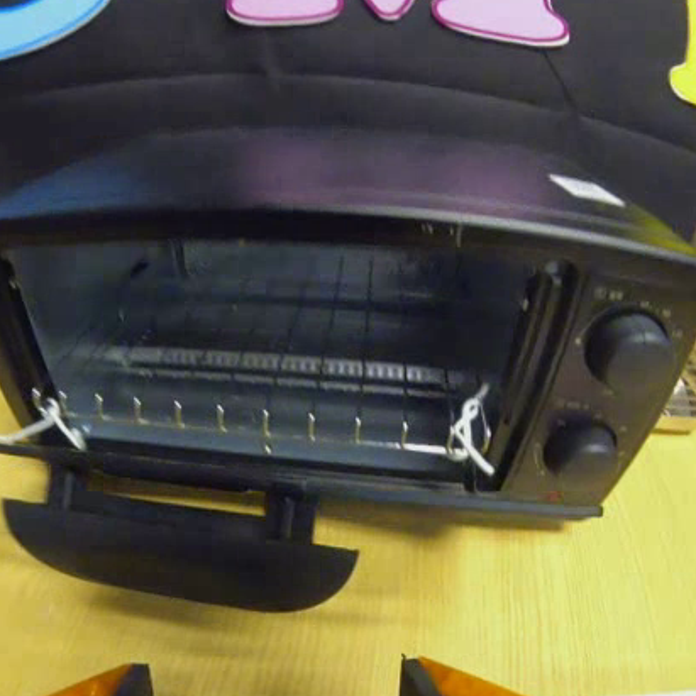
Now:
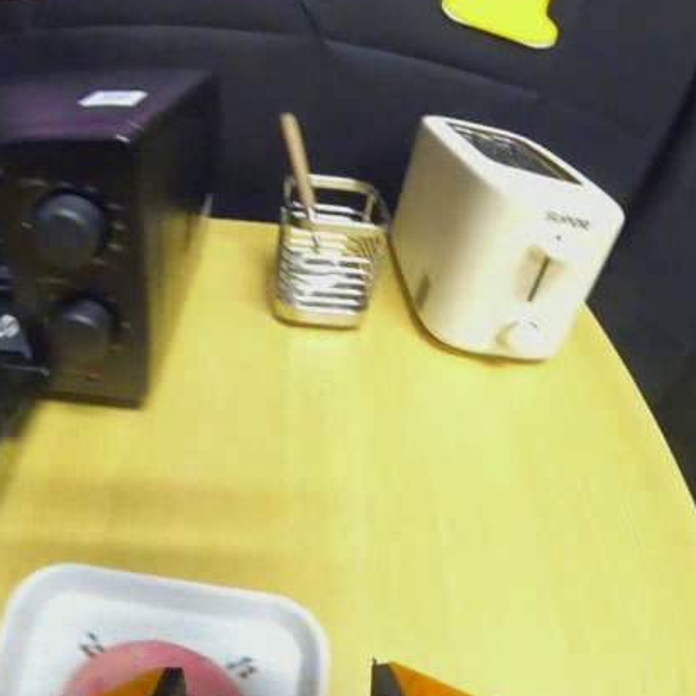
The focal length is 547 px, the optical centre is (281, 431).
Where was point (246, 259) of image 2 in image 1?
hidden
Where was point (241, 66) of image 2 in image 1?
[508, 139]
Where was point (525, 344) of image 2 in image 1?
out of view
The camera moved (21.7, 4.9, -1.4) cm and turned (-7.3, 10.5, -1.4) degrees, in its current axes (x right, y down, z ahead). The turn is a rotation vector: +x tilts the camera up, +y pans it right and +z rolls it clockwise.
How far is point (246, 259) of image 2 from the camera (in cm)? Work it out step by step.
Same point in image 1: hidden, so can't triangulate
Depth by eye ≈ 45.7 cm
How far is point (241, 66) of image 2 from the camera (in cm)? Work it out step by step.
Same point in image 1: (508, 139)
Lens distortion: too large to triangulate
Depth by eye ≈ 47.8 cm
